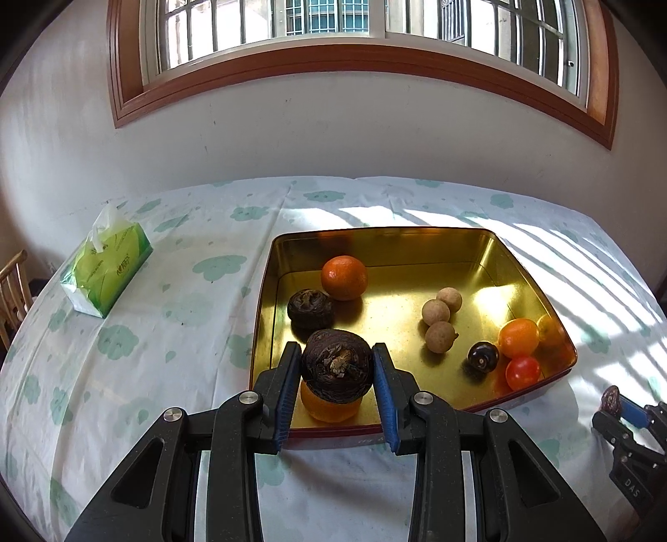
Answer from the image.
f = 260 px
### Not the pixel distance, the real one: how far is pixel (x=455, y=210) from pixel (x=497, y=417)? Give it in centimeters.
Roughly 38.3cm

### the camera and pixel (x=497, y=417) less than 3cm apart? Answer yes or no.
No

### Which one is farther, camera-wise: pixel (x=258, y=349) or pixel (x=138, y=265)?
Pixel (x=138, y=265)

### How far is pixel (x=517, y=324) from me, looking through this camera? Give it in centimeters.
Roughly 17.3cm

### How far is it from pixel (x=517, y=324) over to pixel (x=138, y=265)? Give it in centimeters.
Roughly 44.0cm

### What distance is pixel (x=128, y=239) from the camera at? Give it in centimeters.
Roughly 25.7cm

